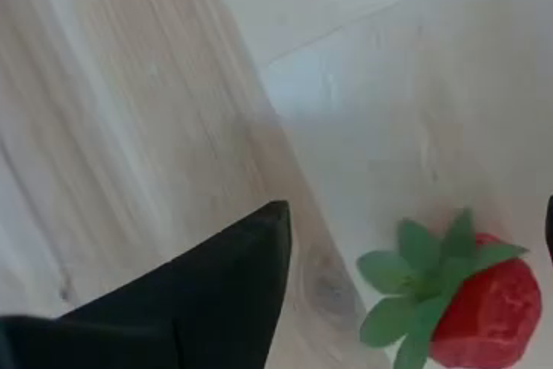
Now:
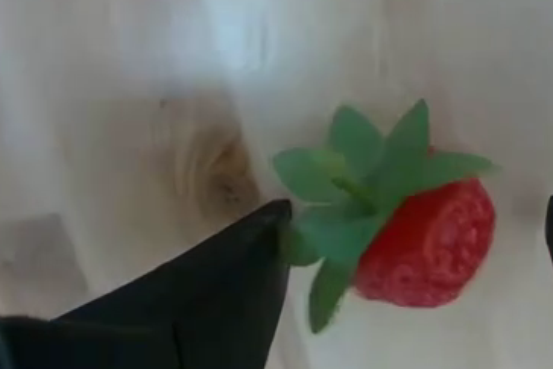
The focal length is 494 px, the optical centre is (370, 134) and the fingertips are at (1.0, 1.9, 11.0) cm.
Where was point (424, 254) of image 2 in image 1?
[484, 323]
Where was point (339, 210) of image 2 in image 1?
[409, 298]
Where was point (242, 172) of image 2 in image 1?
[338, 274]
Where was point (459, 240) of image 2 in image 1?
[515, 311]
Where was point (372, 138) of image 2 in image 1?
[430, 244]
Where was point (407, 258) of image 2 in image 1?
[471, 329]
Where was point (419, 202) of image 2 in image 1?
[474, 281]
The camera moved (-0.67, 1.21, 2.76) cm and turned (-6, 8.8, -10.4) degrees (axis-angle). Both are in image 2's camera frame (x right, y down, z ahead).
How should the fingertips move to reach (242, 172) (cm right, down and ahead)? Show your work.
Same point in image 1: (338, 274)
Lens distortion: small
Corrected for the turn = (338, 274) rotated by (6, -8.8, 10.4) degrees = (242, 208)
Disparity in y = 208 - 172 = 36 px
Pixels from centre = 208 - 134 = 74 px
Depth = (focal length × move down - pixels from centre × move ahead) / disparity = (494 × 1.21 - 74 × 2.76) / 36 = (597.74 - 204.24) / 36 = 393.5 / 36 = 10.9 cm
Right of the camera = (x - centre x) × depth / focal length = (242 - 370) × 10.9 / 494 = -2.8 cm
Down from the camera = (y - centre y) × depth / focal length = (172 - 134) × 10.9 / 494 = 0.8 cm
Offset = (right, down, depth) - fingertips = (-2.8, 0.8, 10.9) - (1.0, 1.9, 11.0) = (-3.8, -1.1, -0.1) cm
Between the fingers? maybe
